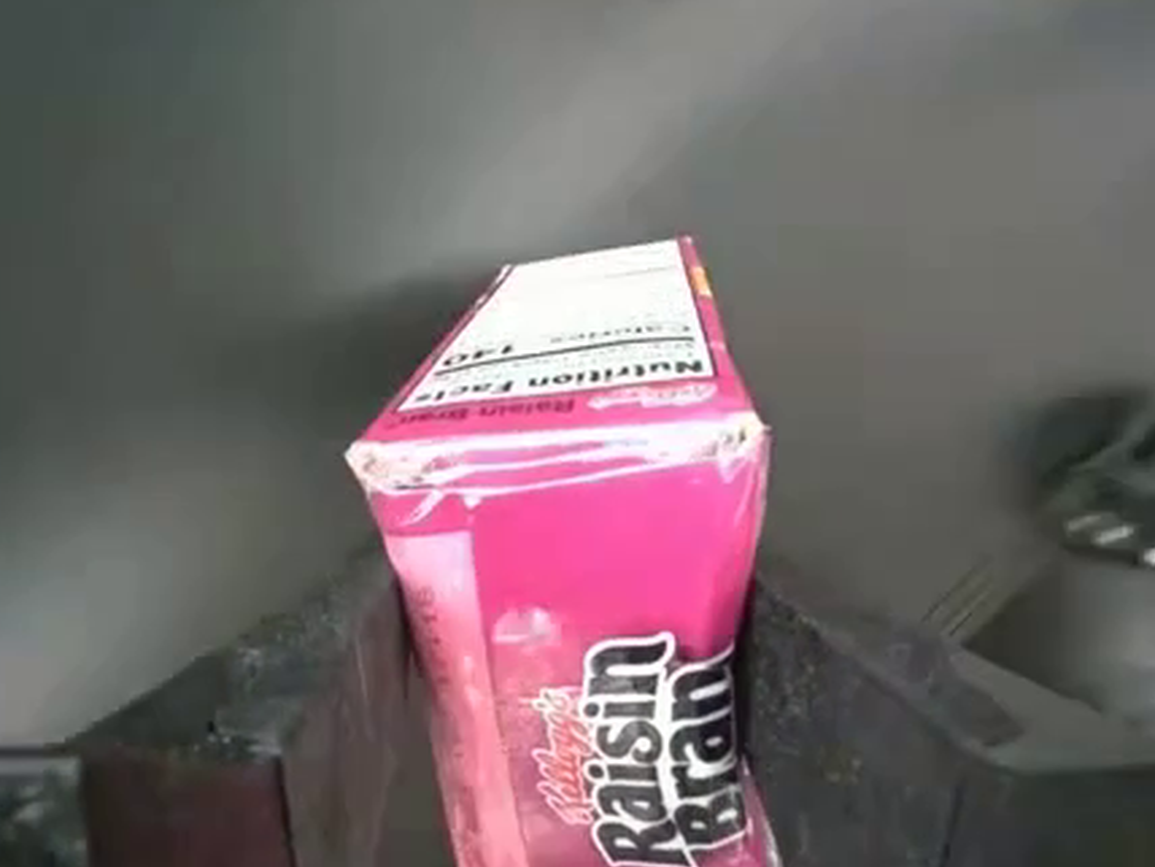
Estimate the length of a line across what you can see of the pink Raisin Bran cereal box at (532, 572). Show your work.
Actual size ≈ 3.5 cm
Opposite edges: (401, 576), (749, 566)
Size in the image = √((749 − 401)² + (576 − 566)²) = 348 px
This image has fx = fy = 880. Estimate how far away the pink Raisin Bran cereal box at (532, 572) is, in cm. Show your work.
Distance from the camera = focal length × actual size / size in the image = 880 × 3.5 / 348 = 8.9 cm
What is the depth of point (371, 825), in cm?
8.4
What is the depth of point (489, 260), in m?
0.274
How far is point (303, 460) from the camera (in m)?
0.273
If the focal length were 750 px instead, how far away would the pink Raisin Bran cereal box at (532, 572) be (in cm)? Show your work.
Distance from the camera = focal length × actual size / size in the image = 750 × 3.5 / 348 = 7.5 cm
